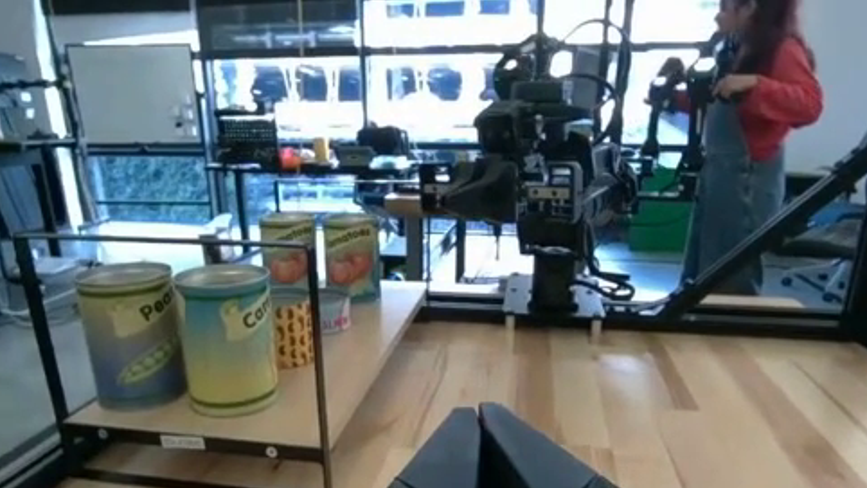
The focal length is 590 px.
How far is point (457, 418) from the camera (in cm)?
10.0
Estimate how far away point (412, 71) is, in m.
3.795
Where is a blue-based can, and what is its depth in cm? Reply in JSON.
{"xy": [225, 292], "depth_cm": 40.0}
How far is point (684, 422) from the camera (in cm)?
51.5
